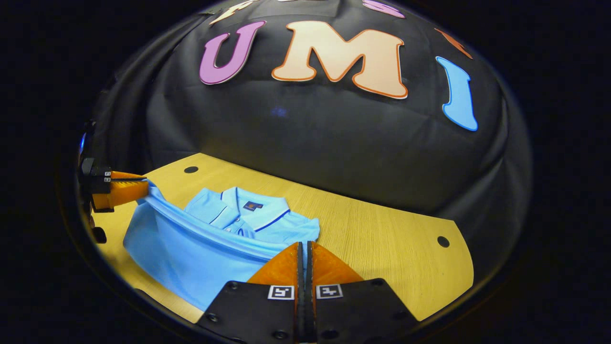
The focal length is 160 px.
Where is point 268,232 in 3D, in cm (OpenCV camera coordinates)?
(-7.6, 12.8, 27.9)

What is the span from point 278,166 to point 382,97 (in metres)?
0.391

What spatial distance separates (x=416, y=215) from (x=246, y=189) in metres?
0.542

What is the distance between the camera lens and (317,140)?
1.339ft

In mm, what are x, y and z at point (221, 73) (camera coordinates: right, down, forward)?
(-280, -387, 332)

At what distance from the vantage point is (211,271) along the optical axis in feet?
0.515

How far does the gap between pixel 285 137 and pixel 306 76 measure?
0.690ft

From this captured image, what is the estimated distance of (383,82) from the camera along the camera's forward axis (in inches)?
11.32

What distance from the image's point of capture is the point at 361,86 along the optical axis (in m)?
0.309

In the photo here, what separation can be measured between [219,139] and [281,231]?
1.410 ft

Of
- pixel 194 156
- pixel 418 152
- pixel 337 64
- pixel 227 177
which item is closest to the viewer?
pixel 337 64

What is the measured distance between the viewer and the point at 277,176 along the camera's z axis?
51.2cm

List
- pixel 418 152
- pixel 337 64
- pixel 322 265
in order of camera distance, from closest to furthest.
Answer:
1. pixel 322 265
2. pixel 337 64
3. pixel 418 152

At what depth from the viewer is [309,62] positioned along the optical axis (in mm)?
301

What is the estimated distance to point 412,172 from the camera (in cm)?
37.2

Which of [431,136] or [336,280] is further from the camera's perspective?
[431,136]

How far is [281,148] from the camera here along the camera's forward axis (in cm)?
44.5

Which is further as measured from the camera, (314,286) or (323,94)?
(323,94)

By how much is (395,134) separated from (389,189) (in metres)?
0.193

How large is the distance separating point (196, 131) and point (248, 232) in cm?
51.6

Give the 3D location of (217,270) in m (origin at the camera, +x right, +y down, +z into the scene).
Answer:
(-0.138, 0.166, 0.163)

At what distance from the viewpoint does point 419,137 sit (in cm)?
32.2

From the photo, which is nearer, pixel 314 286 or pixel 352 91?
pixel 314 286
